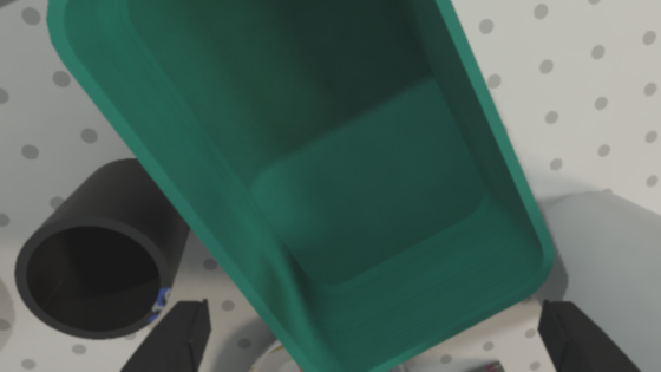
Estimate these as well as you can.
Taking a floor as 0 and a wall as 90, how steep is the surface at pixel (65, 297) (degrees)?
89
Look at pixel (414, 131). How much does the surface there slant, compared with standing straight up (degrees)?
90
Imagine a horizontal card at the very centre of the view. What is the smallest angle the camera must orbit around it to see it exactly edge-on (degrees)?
65
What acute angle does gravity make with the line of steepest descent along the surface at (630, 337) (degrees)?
7
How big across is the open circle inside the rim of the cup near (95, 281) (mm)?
40
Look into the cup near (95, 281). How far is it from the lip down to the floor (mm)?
49
